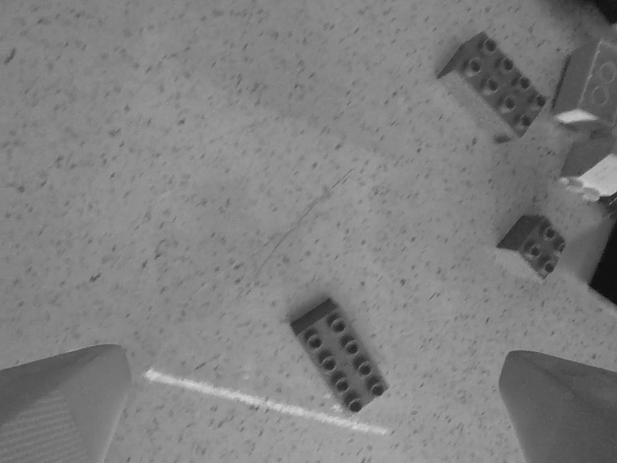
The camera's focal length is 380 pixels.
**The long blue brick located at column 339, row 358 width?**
About 29mm, judging by the image.

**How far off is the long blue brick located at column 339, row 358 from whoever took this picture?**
The long blue brick located at column 339, row 358 sits about 219mm away.

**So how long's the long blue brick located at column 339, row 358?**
66mm end to end.

